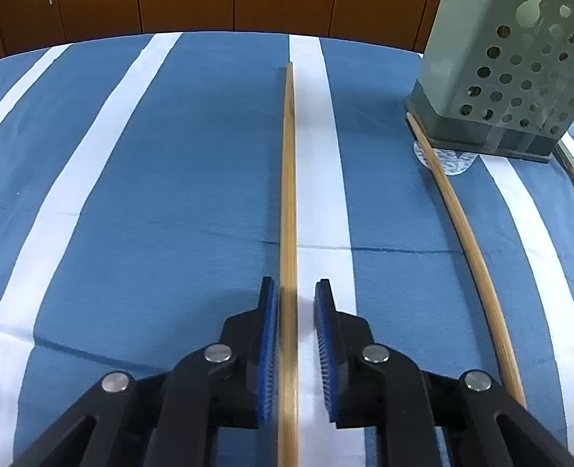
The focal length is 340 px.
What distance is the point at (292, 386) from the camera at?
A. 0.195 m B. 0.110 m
B
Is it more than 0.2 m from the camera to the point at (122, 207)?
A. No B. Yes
A
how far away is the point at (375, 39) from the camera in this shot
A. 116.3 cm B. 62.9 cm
A
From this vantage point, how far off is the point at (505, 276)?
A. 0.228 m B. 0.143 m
B
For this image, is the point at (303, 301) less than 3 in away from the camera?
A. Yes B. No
B
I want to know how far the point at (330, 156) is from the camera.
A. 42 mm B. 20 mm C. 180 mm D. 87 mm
C
